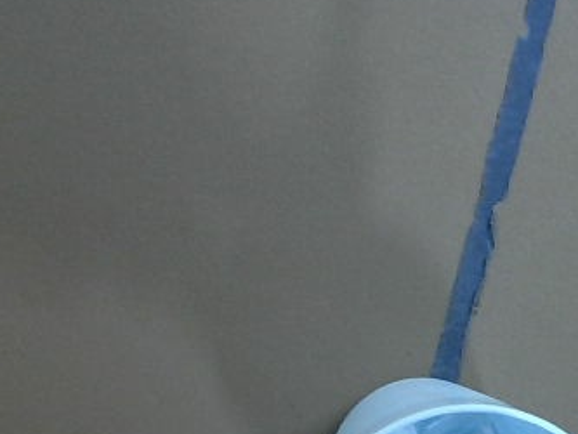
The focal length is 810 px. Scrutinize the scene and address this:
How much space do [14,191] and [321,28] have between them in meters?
0.107

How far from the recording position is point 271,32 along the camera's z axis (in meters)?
0.257

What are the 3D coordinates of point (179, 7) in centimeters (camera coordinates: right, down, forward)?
(-3.3, -6.5, 25.8)

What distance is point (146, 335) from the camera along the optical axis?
0.848ft

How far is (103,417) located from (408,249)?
109 mm

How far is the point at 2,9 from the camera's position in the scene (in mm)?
259

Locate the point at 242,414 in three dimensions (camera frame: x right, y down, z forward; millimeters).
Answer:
(-15, 62, 258)

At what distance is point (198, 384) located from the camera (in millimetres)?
258

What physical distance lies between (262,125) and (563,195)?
3.91 inches

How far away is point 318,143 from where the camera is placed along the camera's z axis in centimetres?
25.7

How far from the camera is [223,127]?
0.846 feet

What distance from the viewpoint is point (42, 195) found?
259 millimetres

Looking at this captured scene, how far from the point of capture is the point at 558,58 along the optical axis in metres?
0.255

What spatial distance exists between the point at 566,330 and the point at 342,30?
0.121 m

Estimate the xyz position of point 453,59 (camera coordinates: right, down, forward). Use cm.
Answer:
(5.3, -5.0, 25.6)

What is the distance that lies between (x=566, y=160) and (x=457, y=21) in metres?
0.057

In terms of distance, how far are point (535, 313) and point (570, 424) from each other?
0.039m

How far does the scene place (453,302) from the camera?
256 mm
